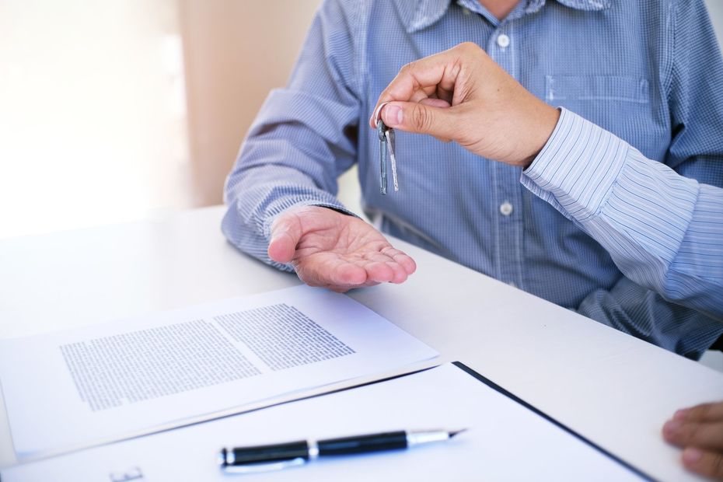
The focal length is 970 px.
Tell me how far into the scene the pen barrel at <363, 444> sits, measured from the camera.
54.6 cm
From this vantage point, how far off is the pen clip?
53.8 cm
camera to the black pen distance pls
54.5 cm
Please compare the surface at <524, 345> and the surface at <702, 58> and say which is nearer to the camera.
The surface at <524, 345>
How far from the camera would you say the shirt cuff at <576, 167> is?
75.7 cm
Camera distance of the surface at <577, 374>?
62.8 cm
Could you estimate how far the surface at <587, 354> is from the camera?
65.3 cm
